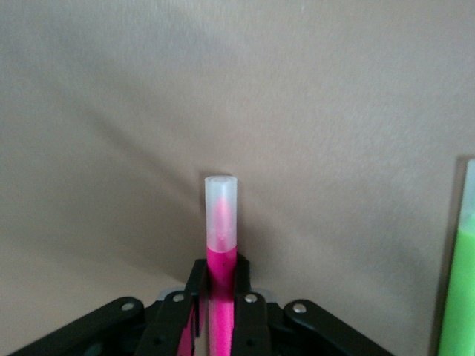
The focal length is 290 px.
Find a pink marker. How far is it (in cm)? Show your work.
Pixel: (221, 187)
Opposite edges: (208, 265), (234, 265)
Apparent size = 234 - 208 = 26 px
Actual size ~ 1.3 cm
Depth = focal length * actual size / apparent size = 290 * 1.3 / 26 = 14.5 cm
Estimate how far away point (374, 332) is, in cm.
15.9
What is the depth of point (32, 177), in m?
0.147
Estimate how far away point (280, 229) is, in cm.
14.6
